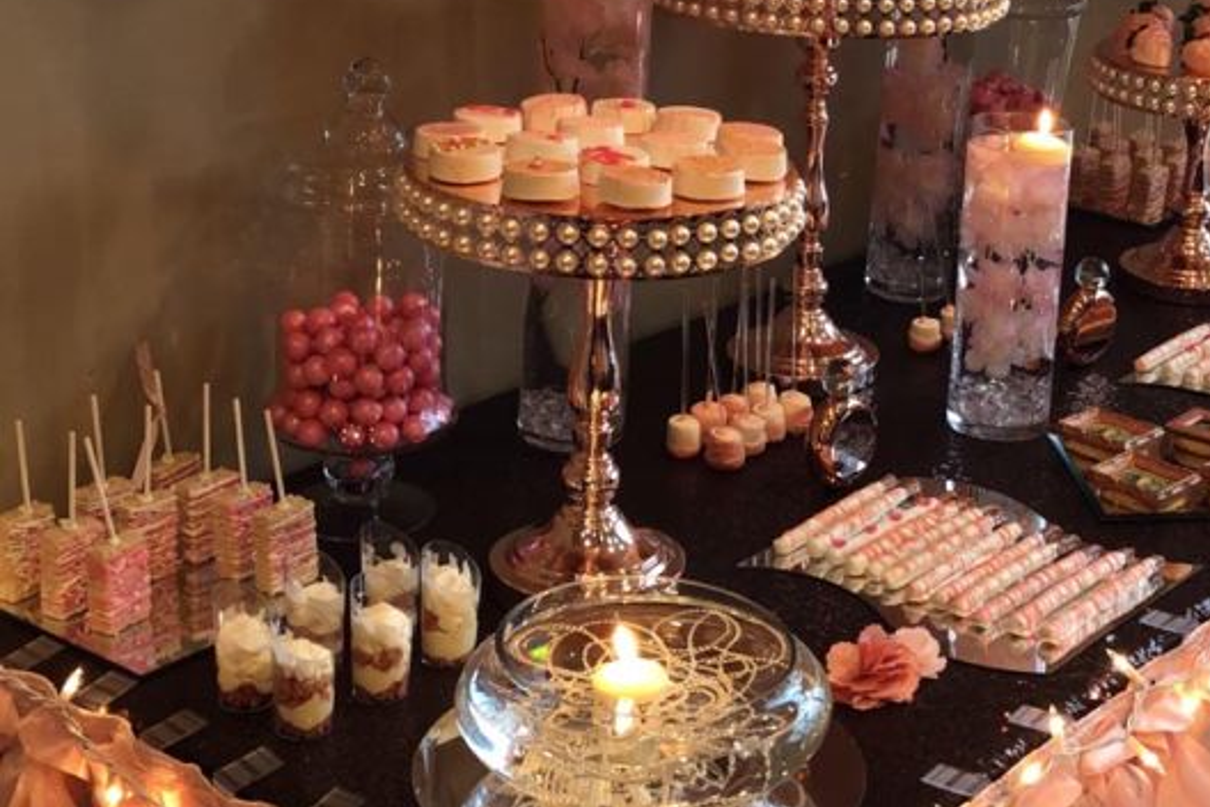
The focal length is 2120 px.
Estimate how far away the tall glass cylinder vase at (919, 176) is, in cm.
239.1
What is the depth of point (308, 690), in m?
1.416
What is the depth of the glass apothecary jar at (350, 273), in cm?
175.8
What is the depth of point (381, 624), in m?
1.471
